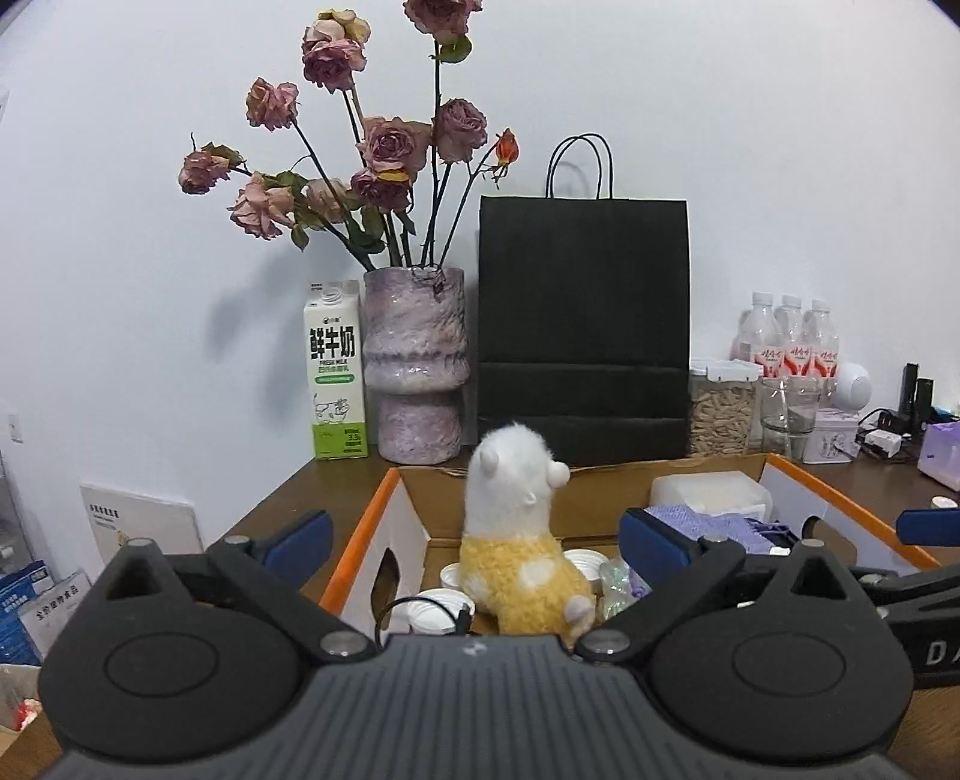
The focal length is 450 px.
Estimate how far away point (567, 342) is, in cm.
51.3
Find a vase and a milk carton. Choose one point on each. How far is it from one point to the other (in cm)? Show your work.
Vase: at (414, 326), depth ≈ 50.8 cm
Milk carton: at (331, 312), depth ≈ 54.2 cm
Difference across the image ≈ 11.6 cm
Depth difference = 54.2 − 50.8 = 3.4 cm
Total distance = √(difference across the image² + depth difference²) = √(11.6² + 3.4²) = 12.1 cm
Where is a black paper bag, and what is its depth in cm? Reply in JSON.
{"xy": [585, 285], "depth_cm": 49.8}
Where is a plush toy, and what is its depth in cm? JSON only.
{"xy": [518, 575], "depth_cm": 23.0}
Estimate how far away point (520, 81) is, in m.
0.54
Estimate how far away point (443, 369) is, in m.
0.53
